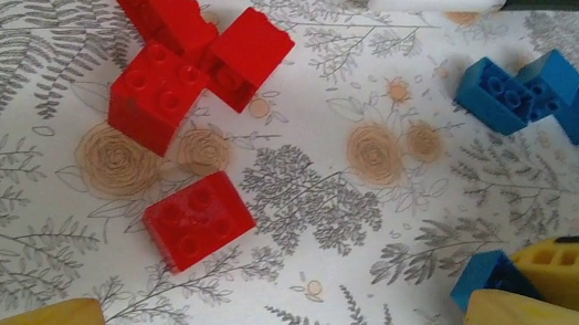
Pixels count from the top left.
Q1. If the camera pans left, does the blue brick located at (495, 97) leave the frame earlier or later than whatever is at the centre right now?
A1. earlier

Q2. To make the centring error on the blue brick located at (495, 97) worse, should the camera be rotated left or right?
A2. left

